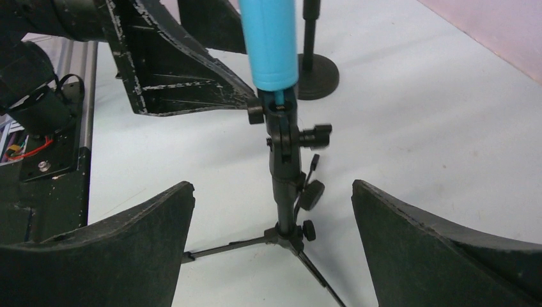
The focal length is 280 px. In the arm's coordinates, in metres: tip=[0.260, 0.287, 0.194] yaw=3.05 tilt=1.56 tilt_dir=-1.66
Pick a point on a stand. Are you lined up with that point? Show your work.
Stand: pixel (286, 173)
Where the gripper would land if it went straight down: (278, 277)
Gap right in the picture ≈ 0.008 m
Gap up in the picture ≈ 0.019 m
Picture right, in the arm's axes = (cos(yaw), sin(yaw)) = (cos(3.05), sin(3.05)) = (-0.996, 0.091)
Picture up, in the arm's axes = (-sin(yaw), cos(yaw)) = (-0.091, -0.996)
Move = gap right × picture right + gap up × picture up = 0.008 × (-0.996, 0.091) + 0.019 × (-0.091, -0.996) = (-0.010, -0.018) m
New position = tip + move = (0.260, 0.287) + (-0.010, -0.018) = (0.250, 0.269) m
Distance to move = √((-0.010)² + (-0.018)²) = 0.021 m
Lined up (within 0.02 m)? 0.021 ≥ 0.02, so no
